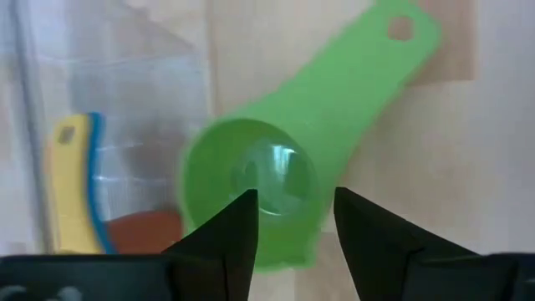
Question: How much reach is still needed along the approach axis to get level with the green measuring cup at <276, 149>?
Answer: To be level with the green measuring cup at <276, 149>, the gripper must still advance 2.6cm.

